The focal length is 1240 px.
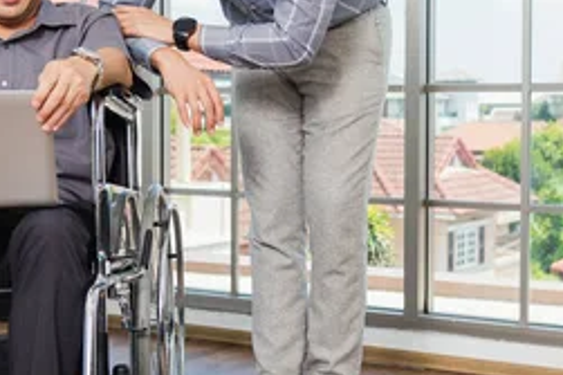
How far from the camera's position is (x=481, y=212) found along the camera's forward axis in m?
3.44

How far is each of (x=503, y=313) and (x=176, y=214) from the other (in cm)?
132

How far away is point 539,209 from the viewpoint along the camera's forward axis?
3.34m

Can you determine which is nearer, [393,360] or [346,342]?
[346,342]

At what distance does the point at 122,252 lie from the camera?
2031 mm

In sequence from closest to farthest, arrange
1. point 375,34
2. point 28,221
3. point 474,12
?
1. point 28,221
2. point 375,34
3. point 474,12

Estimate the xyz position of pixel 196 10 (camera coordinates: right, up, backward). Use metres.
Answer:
(-0.27, 0.57, -3.94)

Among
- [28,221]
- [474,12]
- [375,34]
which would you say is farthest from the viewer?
[474,12]

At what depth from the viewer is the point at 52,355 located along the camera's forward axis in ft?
6.03

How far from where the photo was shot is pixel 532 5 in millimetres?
3332

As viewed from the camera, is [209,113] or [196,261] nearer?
[209,113]

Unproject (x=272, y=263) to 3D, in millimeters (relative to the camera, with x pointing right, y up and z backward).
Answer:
(-20, -164, -2672)

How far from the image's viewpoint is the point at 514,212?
338cm

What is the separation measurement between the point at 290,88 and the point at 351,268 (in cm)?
40

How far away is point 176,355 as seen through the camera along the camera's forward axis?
2.53 metres

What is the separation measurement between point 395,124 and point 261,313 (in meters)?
1.06

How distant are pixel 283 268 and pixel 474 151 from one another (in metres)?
0.98

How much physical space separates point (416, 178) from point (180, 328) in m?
1.19

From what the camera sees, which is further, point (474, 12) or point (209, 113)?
point (474, 12)

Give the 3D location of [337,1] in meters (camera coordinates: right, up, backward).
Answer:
(0.11, 0.38, -2.55)

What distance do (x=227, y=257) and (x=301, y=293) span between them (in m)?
1.18

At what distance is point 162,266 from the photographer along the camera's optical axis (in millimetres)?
2324

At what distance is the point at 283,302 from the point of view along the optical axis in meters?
2.66
